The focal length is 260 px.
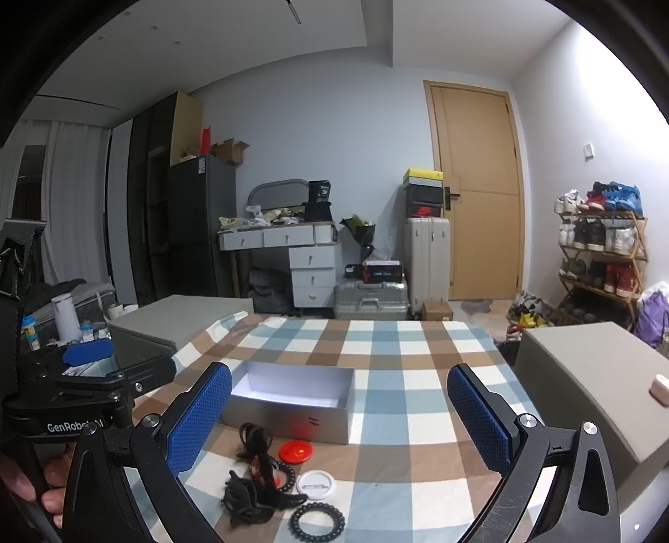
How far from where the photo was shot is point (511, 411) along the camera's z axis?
0.07 meters

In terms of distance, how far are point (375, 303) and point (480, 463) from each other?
139.1cm

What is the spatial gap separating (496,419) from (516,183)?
262.7cm

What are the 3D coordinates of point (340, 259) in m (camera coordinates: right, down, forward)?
(-0.004, -0.242, 2.041)

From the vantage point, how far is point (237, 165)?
2.19m

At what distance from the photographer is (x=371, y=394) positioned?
395 mm

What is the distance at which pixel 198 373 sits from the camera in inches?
17.59

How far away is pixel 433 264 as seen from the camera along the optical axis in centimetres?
169.5

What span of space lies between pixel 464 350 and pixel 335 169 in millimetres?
2023

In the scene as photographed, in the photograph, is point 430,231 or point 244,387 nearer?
point 244,387

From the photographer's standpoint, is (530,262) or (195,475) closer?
(195,475)

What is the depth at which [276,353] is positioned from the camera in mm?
544

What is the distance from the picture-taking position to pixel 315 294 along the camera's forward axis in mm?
1934

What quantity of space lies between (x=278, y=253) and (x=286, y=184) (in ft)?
2.08

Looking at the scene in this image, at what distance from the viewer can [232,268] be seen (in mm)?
2128

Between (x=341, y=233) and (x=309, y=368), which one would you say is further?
(x=341, y=233)

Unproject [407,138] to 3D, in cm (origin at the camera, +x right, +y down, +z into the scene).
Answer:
(58.3, -134.1, 194.3)
